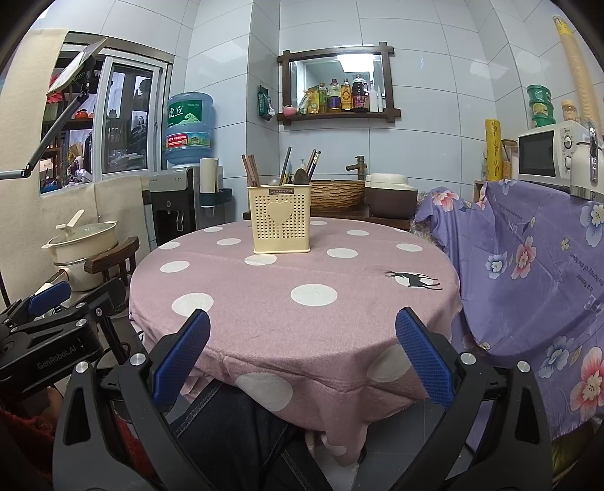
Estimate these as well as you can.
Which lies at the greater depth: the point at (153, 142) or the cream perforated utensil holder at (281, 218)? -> the point at (153, 142)
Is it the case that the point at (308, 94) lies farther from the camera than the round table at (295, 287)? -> yes
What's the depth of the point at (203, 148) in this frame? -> 1.072 m
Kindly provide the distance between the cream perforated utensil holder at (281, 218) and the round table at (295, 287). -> 0.195 m
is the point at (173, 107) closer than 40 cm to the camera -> no
